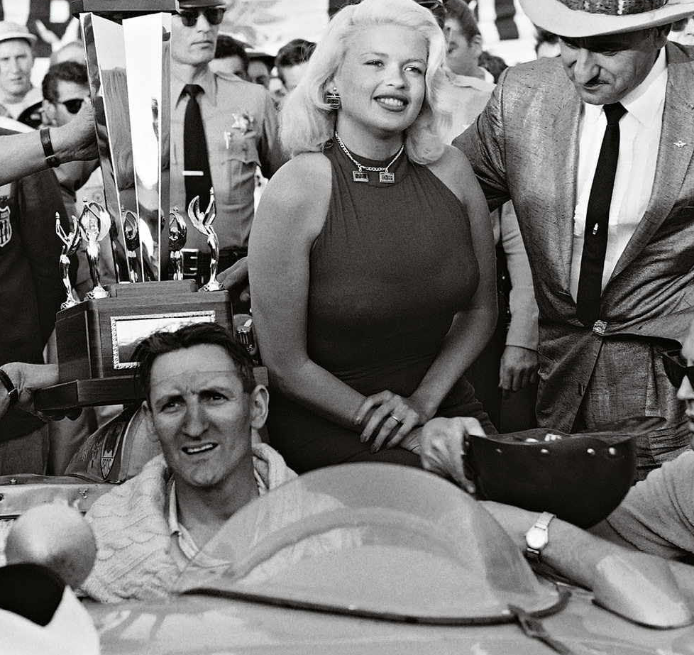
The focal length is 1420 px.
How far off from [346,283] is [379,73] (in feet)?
1.52

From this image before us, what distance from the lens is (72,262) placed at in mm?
3571

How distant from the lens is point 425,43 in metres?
3.11

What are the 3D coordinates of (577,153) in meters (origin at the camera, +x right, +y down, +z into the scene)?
(0.53, -0.40, 3.27)

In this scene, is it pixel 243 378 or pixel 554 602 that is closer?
pixel 554 602

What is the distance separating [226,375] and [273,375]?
1.14 feet

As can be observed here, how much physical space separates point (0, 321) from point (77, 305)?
4.59ft

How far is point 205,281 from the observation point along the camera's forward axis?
357 centimetres

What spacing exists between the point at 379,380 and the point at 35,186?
1.86m

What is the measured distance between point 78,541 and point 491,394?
2270mm

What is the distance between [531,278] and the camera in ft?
12.8

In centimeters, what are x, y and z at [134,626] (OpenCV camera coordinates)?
(-28, 39, 187)

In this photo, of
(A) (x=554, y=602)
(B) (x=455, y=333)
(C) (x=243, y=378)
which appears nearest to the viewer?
(A) (x=554, y=602)

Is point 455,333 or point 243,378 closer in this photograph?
point 243,378

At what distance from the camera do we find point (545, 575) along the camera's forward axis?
2.31 metres

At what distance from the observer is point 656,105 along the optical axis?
324 centimetres

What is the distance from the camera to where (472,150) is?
11.5ft

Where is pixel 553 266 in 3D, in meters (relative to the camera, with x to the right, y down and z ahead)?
(0.48, -0.14, 3.28)

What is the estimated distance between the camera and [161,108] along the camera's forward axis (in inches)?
126

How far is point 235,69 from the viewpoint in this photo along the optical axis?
603 centimetres

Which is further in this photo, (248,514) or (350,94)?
(350,94)

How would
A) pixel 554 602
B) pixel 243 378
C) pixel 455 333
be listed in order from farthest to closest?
pixel 455 333
pixel 243 378
pixel 554 602

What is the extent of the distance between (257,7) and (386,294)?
616 centimetres
